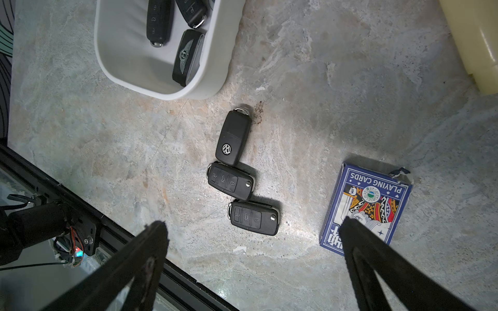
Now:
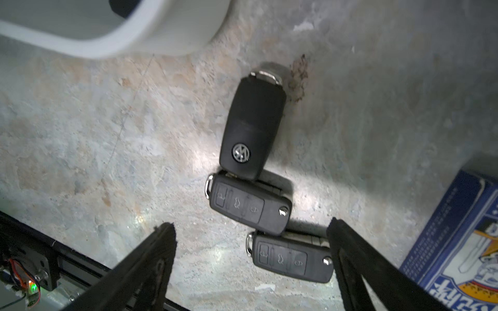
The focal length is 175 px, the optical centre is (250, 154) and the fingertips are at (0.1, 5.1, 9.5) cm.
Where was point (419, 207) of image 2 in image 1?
[326, 185]
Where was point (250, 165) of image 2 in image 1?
[231, 155]
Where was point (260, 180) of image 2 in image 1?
[238, 168]
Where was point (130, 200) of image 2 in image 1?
[160, 183]
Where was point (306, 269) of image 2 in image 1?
[261, 224]
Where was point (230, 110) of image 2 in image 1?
[222, 127]
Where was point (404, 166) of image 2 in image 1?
[314, 160]
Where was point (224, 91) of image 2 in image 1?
[222, 118]
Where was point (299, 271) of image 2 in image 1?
[256, 226]
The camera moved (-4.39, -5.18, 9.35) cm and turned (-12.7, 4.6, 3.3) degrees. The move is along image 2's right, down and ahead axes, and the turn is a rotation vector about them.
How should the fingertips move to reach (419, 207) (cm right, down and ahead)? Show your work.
In image 1: (326, 185)
Lens distortion: small
Without the rotation = (326, 185) rotated by (12.7, -4.6, -3.3) degrees = (310, 142)
Shift in x = 310 − 419 = -109 px
Pixels from centre = 310 − 250 = 60 px
Depth = (focal length × move right − pixels from centre × move ahead) / shift = (175 × (-4.39) − 60 × 9.35) / (-109) = (-768.25 − 561) / (-109) = -1329.25 / (-109) = 12.2 cm
Right of the camera ≈ 11.8 cm
Down from the camera ≈ 3.5 cm
Offset = (right, down, depth) − fingertips = (11.8, 3.5, 12.2) − (0.1, 5.1, 9.5) = (11.7, -1.6, 2.7) cm
Between the fingers? no
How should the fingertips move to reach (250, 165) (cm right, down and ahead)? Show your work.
In image 1: (231, 155)
Lens distortion: small
Without the rotation = (231, 155) rotated by (12.7, -4.6, -3.3) degrees = (215, 117)
Shift in y = 117 − 165 = -48 px
Pixels from centre = 117 − 154 = -37 px
Depth = (focal length × move down − pixels from centre × move ahead) / shift = (175 × (-5.18) − (-37) × 9.35) / (-48) = (-906.5 − (-345.95)) / (-48) = -560.55 / (-48) = 11.7 cm
Right of the camera = (x − centre x) × depth / focal length = (250 − 250) × 11.7 / 175 = 0.0 cm
Down from the camera = (y − centre y) × depth / focal length = (165 − 154) × 11.7 / 175 = 0.7 cm
Offset = (right, down, depth) − fingertips = (0.0, 0.7, 11.7) − (0.1, 5.1, 9.5) = (-0.1, -4.4, 2.2) cm
Between the fingers? no
